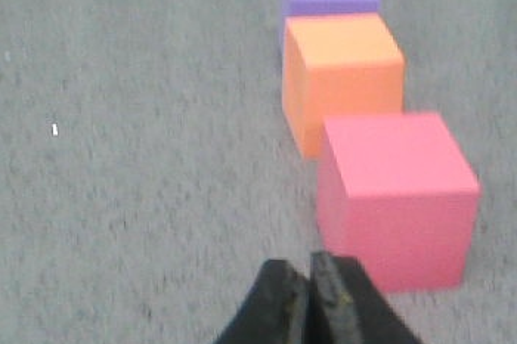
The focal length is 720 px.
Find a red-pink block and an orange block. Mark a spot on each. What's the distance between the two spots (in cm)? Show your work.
Red-pink block: at (399, 188), depth ≈ 31.4 cm
Orange block: at (343, 59), depth ≈ 40.8 cm
Difference across the image ≈ 6.9 cm
Depth difference = 40.8 - 31.4 = 9.4 cm
Distance = sqrt(difference across the image^2 + depth difference^2) = sqrt(6.9^2 + 9.4^2) = 11.7 cm
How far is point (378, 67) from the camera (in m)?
0.411
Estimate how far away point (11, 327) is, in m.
0.316
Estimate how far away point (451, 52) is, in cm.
56.1
